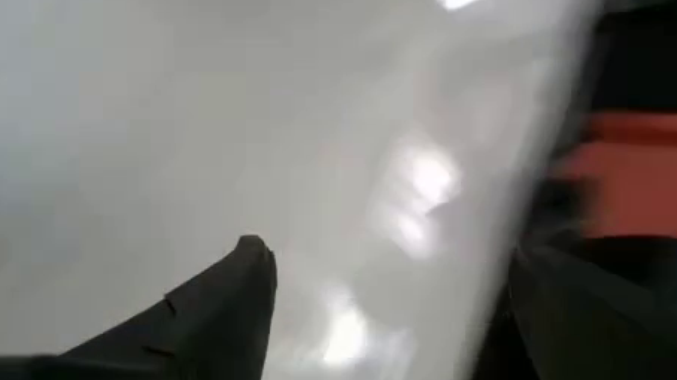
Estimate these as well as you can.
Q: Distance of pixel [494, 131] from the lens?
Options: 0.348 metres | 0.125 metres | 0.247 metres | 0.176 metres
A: 0.348 metres
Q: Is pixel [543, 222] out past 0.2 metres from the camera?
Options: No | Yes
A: Yes
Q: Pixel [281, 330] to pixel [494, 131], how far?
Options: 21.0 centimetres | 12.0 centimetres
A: 21.0 centimetres
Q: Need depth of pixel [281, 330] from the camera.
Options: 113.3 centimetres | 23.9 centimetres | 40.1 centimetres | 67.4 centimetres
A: 23.9 centimetres
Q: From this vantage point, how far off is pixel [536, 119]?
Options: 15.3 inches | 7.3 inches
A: 15.3 inches
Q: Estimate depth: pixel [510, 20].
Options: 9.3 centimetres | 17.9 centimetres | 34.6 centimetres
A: 34.6 centimetres
